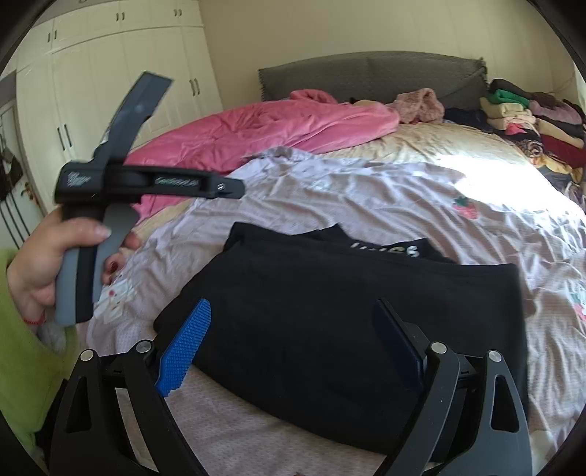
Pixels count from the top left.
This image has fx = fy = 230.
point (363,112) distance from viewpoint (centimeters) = 87.3
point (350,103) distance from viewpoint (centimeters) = 162.9
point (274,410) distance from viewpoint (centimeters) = 14.9
